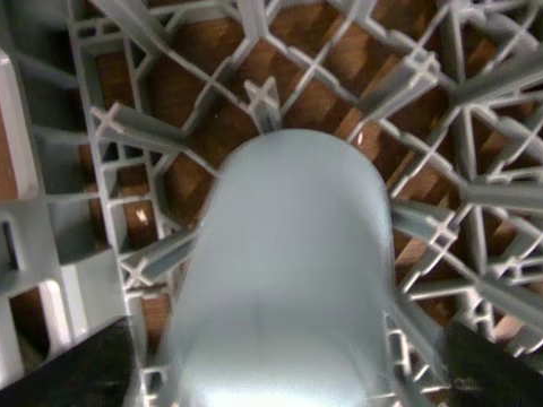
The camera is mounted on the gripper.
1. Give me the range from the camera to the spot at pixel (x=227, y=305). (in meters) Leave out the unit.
0.07
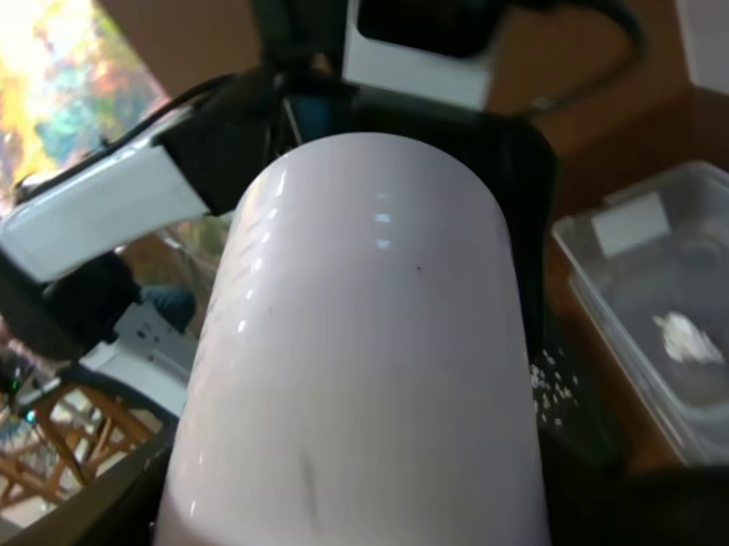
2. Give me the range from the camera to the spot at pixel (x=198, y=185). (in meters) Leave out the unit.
0.29
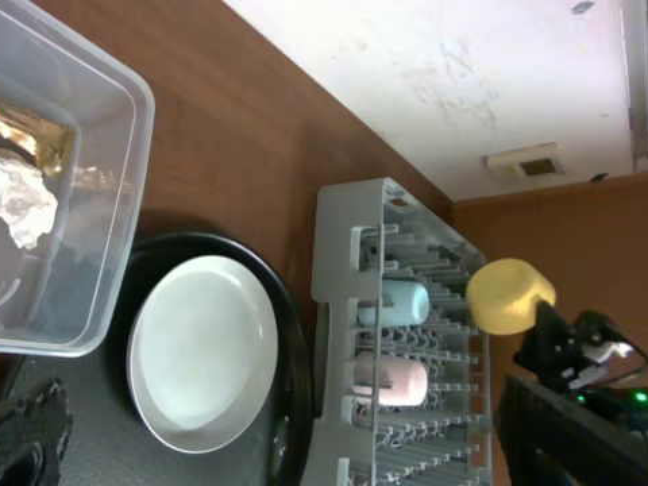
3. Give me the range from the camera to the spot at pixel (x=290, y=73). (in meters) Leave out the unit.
0.62
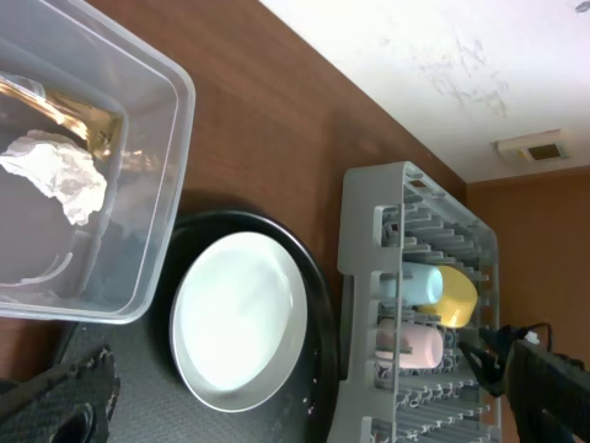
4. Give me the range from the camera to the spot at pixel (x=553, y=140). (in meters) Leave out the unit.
0.79
